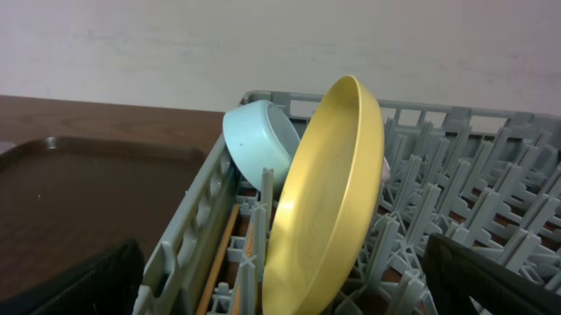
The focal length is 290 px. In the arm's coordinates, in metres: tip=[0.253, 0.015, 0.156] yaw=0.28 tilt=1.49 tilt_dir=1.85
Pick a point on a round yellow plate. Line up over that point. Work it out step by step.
Round yellow plate: pixel (331, 185)
Going straight down, the gripper lands: below the image
Offset right in the image ~ 0.048 m
Offset up in the image ~ 0.141 m
Image right, in the arm's axes = (cos(yaw), sin(yaw)) = (cos(0.28), sin(0.28)) = (0.961, 0.276)
Image up, in the arm's axes = (-sin(yaw), cos(yaw)) = (-0.276, 0.961)
Move = offset right * image right + offset up * image up = 0.048 * (0.961, 0.276) + 0.141 * (-0.276, 0.961) = (0.007, 0.149) m
Target = tip + move = (0.253, 0.015) + (0.007, 0.149) = (0.260, 0.164) m
Distance to move = sqrt(0.007**2 + 0.149**2) = 0.149 m
Lined up already (within 0.02 m)? 0.149 >= 0.02, so no
